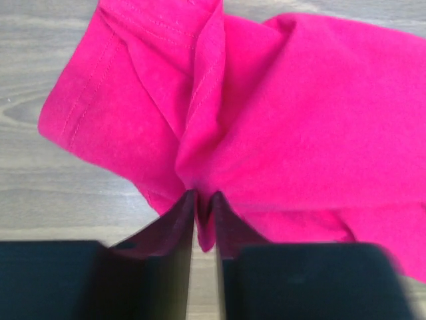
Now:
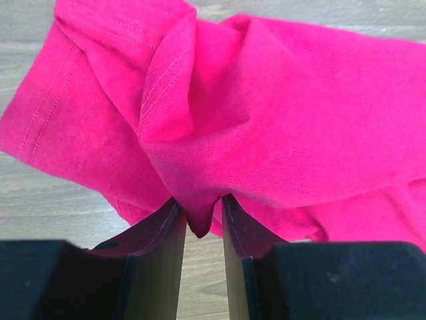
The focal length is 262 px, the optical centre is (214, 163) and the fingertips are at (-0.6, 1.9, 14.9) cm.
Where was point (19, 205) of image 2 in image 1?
[68, 181]
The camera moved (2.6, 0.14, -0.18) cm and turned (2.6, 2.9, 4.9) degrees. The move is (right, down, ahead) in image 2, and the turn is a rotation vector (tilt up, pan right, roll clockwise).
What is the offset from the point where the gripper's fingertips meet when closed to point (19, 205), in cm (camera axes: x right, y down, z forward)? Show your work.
In image 1: (68, 181)
Lens distortion: small
Corrected for the turn = (68, 181) rotated by (-2.6, -2.9, -4.9) degrees = (52, 207)
Disparity in x = 52 - 19 = 33 px
Pixels from centre = 52 - 214 = -162 px
Depth = (focal length * move right - pixels from centre * move ahead) / disparity = (262 * 2.6 - (-162) * (-0.18)) / 33 = (681.2 - 29.16) / 33 = 652.04 / 33 = 19.8 cm
Right of the camera: about -15.0 cm
Down from the camera: about 3.2 cm
Offset = (right, down, depth) - fingertips = (-15.0, 3.2, 19.8) - (-0.6, 1.9, 14.9) = (-14.4, 1.3, 4.9) cm
Would closing now pinch that exact spot? no
